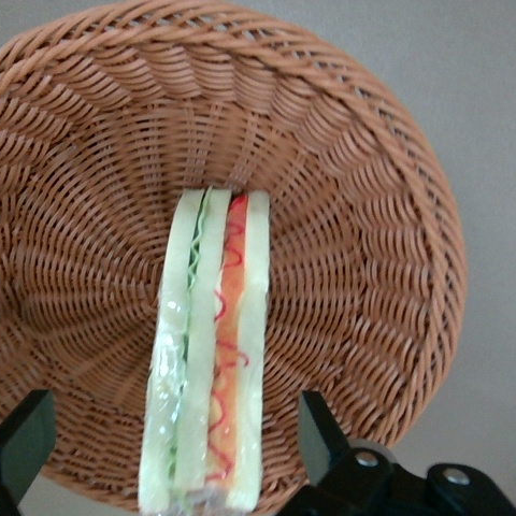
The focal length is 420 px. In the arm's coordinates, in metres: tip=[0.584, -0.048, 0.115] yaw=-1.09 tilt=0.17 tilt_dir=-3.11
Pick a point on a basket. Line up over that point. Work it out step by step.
Basket: pixel (60, 158)
Where the gripper would land: (184, 373)
Error right in the picture ≈ -0.080 m
Error up in the picture ≈ 0.085 m
Picture right, in the arm's axes = (cos(yaw), sin(yaw)) = (cos(-1.09), sin(-1.09)) = (0.462, -0.887)
Picture up, in the arm's axes = (-sin(yaw), cos(yaw)) = (0.887, 0.462)
Move = error right × picture right + error up × picture up = -0.080 × (0.462, -0.887) + 0.085 × (0.887, 0.462) = (0.038, 0.110) m
Goal = tip + move = (0.584, -0.048) + (0.038, 0.110) = (0.622, 0.062) m
Distance to move = √(0.038² + 0.110²) = 0.116 m
Lined up before moving (within 0.02 m)? 0.116 ≥ 0.02, so no
